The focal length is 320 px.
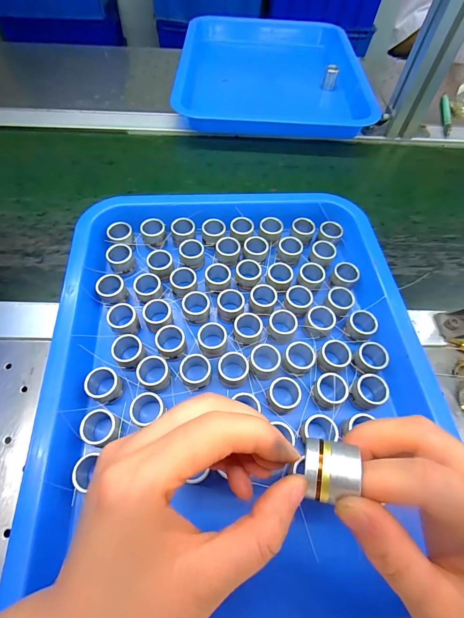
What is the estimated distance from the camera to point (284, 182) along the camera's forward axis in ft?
1.375

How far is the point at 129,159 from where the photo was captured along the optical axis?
1.422ft

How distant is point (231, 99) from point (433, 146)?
326 mm

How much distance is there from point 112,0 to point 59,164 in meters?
1.609

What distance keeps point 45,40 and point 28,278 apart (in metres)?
1.731

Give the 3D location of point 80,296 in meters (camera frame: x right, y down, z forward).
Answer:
(-0.133, -0.011, 0.276)

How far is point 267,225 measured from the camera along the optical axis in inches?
13.32

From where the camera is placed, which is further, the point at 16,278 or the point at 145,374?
the point at 16,278

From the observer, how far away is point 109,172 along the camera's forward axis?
16.27 inches

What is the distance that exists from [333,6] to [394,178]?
125.7 cm

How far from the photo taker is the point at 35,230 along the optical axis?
1.182ft

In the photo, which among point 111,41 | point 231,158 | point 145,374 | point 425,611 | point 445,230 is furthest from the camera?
point 111,41

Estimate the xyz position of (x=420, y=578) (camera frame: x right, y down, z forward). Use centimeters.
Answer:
(7.0, 10.1, 11.8)

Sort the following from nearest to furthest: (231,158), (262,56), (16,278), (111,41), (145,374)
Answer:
(145,374)
(16,278)
(231,158)
(262,56)
(111,41)

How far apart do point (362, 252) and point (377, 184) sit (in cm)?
17.8

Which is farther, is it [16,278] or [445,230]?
[445,230]

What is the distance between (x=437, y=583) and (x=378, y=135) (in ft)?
1.755

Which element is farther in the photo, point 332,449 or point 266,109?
point 266,109

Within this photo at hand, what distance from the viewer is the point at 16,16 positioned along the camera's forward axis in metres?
1.310

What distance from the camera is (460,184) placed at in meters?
0.436

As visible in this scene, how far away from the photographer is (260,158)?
46.0 cm

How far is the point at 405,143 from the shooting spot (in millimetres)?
484

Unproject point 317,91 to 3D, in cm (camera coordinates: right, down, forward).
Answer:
(15.2, -38.9, 56.3)
